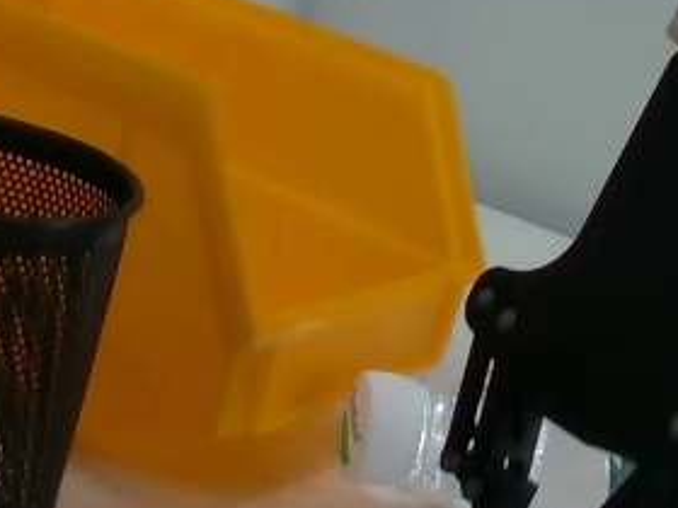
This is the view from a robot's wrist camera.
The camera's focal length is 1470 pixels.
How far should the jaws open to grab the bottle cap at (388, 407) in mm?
24 millimeters
